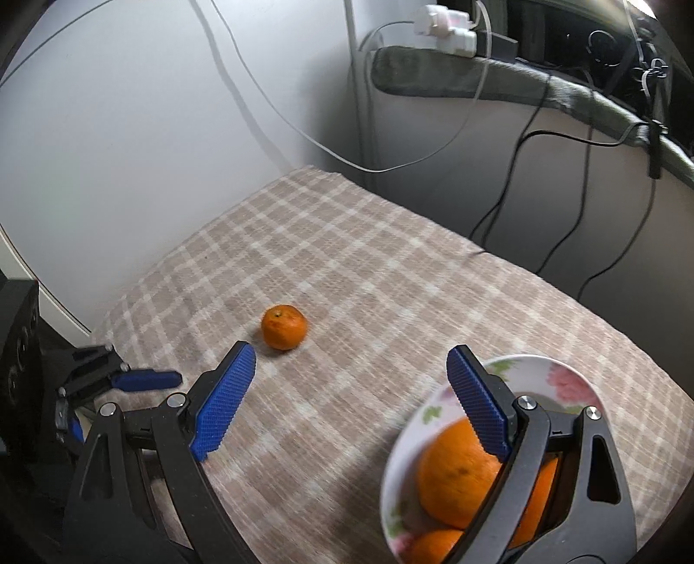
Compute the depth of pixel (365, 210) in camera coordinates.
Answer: 0.333m
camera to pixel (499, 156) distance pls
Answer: 0.310m
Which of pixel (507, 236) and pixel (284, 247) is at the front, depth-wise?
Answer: pixel (284, 247)
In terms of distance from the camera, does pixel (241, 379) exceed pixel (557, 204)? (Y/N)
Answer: N
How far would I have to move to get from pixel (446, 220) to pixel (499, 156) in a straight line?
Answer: 0.167m
